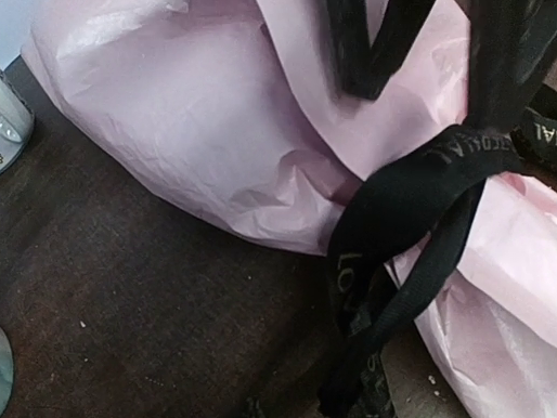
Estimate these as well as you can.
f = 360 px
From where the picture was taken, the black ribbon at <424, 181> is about 10 cm away.
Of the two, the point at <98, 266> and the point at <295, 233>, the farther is the point at <98, 266>.
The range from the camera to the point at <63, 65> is 18 cm.
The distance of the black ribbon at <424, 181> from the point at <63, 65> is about 20 cm.
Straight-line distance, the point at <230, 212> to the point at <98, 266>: 11 cm.
